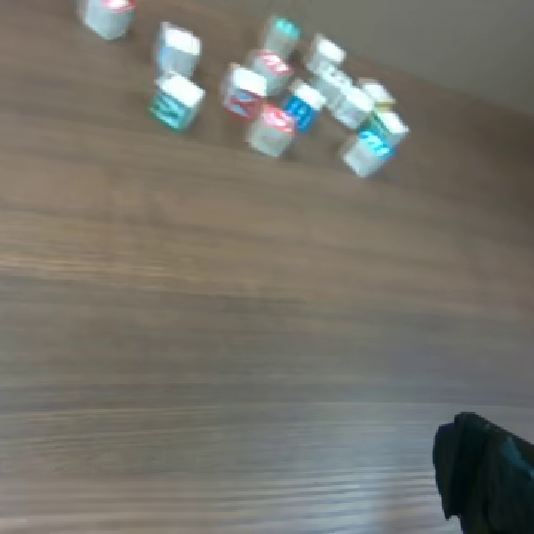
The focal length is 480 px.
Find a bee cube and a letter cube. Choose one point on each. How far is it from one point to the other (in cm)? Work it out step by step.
Bee cube: at (109, 27), depth: about 44.5 cm
Letter cube: at (244, 83), depth: about 44.6 cm
Gap in the image plane: about 13.6 cm
Depth gap = 44.6 - 44.5 = 0.1 cm
Straight-line distance = sqrt(gap in the image plane^2 + depth gap^2) = sqrt(13.6^2 + 0.1^2) = 13.6 cm
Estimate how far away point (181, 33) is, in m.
0.452
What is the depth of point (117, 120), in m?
0.394
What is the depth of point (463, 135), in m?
0.640
